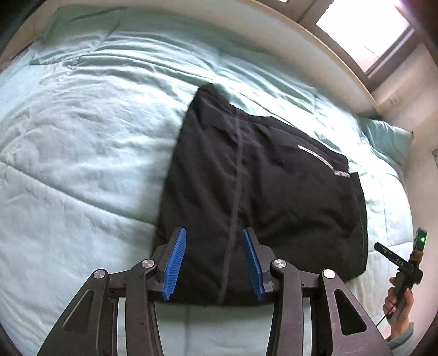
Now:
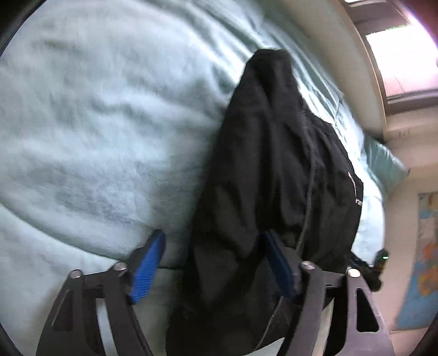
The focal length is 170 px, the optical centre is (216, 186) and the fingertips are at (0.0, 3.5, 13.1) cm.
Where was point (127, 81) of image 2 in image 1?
[129, 131]
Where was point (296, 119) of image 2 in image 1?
[222, 121]
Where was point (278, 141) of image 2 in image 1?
[209, 139]
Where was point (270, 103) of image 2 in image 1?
[199, 119]
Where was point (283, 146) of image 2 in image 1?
[214, 140]
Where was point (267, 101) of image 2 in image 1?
[197, 119]
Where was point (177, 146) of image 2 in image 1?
[159, 158]
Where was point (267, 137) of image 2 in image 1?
[199, 140]
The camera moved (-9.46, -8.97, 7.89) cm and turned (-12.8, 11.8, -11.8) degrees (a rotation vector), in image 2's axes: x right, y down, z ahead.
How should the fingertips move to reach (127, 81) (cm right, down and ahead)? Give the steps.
In image 1: (129, 131)
Lens distortion: too large to triangulate
Estimated depth ≈ 12.2 cm
Right of the camera ≈ -8.5 cm
Down from the camera ≈ -10.1 cm
From the fingertips = (right, down, depth) − fingertips = (-8.5, -10.1, 12.2) − (0.0, 3.5, 13.1) = (-8.5, -13.6, -0.9) cm
Between the fingers? no
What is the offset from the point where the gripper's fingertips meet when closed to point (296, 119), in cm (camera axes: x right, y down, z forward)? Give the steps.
In image 1: (222, 121)
Lens distortion: too large to triangulate
Estimated depth ≈ 12.7 cm
Right of the camera ≈ 6.9 cm
Down from the camera ≈ -5.8 cm
From the fingertips = (right, down, depth) − fingertips = (6.9, -5.8, 12.7) − (0.0, 3.5, 13.1) = (6.9, -9.3, -0.4) cm
Between the fingers? no
